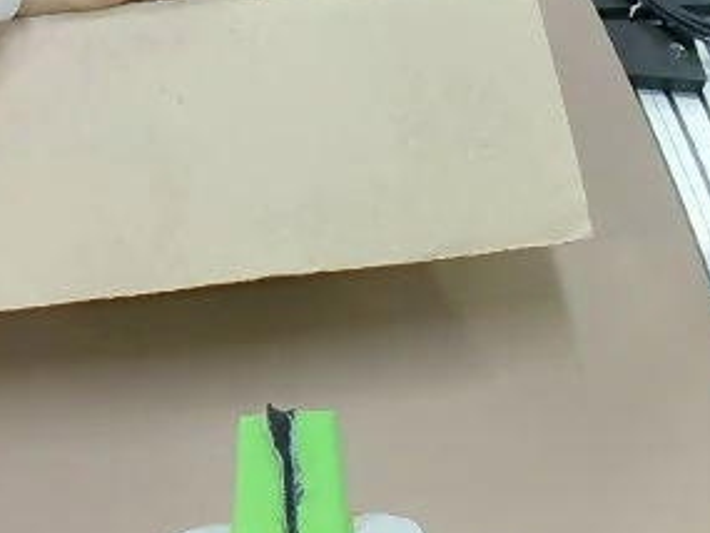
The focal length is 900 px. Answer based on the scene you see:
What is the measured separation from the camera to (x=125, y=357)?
0.393 m

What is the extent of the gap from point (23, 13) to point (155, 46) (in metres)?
0.063

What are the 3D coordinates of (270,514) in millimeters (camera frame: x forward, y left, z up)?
(124, 11, -35)

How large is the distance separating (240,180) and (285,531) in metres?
0.231

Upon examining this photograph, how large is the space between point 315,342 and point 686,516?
18.7cm

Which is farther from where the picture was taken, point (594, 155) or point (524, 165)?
point (594, 155)

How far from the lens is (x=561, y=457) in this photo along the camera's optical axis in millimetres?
386

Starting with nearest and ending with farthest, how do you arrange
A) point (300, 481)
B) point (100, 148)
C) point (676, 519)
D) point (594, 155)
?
1. point (300, 481)
2. point (100, 148)
3. point (676, 519)
4. point (594, 155)

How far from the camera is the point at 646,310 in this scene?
425mm

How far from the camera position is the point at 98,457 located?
1.212 ft

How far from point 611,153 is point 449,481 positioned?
0.201 meters

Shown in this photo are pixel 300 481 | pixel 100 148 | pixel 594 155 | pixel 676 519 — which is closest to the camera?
pixel 300 481

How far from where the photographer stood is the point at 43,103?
1.127 feet

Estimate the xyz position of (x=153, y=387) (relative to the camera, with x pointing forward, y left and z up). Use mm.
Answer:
(388, 88, -54)

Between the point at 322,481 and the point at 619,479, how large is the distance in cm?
28.8

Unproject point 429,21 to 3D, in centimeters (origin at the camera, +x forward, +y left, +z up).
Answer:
(37.3, -3.3, 10.3)

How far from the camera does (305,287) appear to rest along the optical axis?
0.418m

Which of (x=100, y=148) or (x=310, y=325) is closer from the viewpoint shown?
(x=100, y=148)

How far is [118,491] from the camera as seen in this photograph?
0.363 m

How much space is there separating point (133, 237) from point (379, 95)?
111mm

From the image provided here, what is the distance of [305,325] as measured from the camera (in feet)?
1.340

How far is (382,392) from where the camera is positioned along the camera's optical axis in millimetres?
396

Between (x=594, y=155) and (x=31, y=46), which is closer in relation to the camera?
(x=31, y=46)
